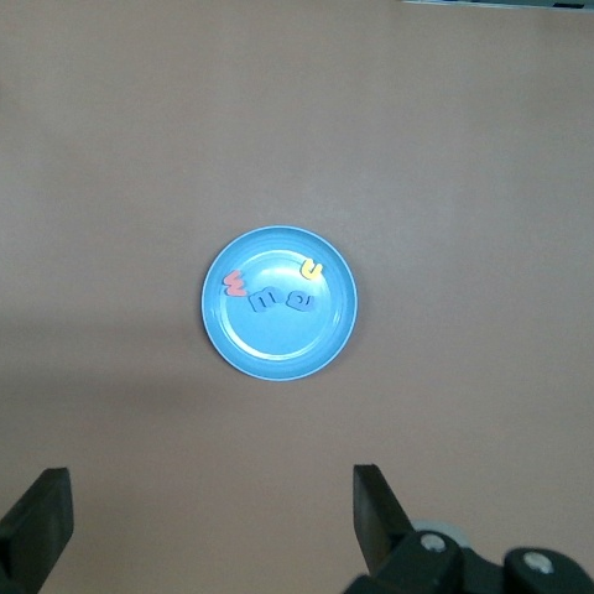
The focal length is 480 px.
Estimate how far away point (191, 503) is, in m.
0.647
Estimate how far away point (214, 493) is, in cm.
64.6
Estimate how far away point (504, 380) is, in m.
0.635
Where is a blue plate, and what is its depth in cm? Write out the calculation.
Pixel: (280, 297)
Opposite edges: (202, 303), (357, 303)
Size in pixels = 357 - 202 = 155 px
Actual size: about 19.7 cm
Distance from the camera = focal length * actual size / size in pixels = 480 * 19.7 / 155 = 61.0 cm
